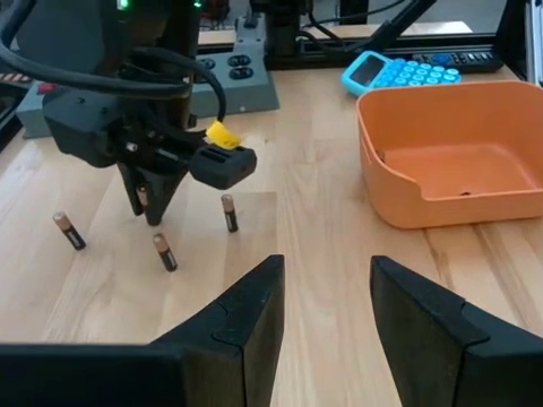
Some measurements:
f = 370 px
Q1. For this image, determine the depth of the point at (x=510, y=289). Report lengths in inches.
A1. The range from the camera to the point at (x=510, y=289) is 11.3 inches.

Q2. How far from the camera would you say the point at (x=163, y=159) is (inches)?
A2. The point at (x=163, y=159) is at a depth of 11.6 inches.

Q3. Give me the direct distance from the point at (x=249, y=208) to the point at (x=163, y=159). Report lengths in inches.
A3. In the real scene, the point at (x=249, y=208) and the point at (x=163, y=159) are separated by 4.4 inches, point to point.

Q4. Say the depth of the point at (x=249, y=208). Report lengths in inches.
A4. From the lens, the point at (x=249, y=208) is about 15.0 inches away.

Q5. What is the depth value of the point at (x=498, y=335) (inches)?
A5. From the lens, the point at (x=498, y=335) is about 2.3 inches away.

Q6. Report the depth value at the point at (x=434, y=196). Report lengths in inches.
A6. Along the camera's viewing axis, the point at (x=434, y=196) is 14.5 inches out.

